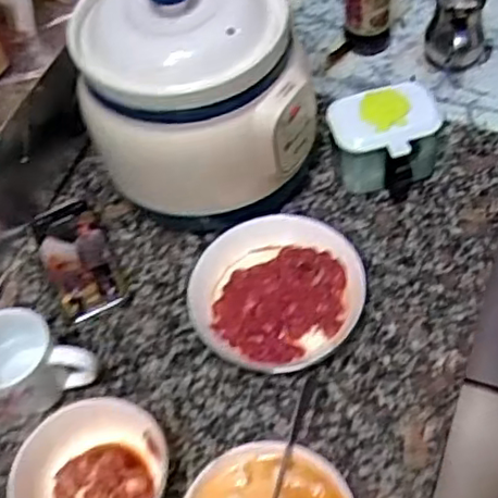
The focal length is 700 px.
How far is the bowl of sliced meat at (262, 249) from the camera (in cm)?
71.4
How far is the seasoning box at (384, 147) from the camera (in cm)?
77.5
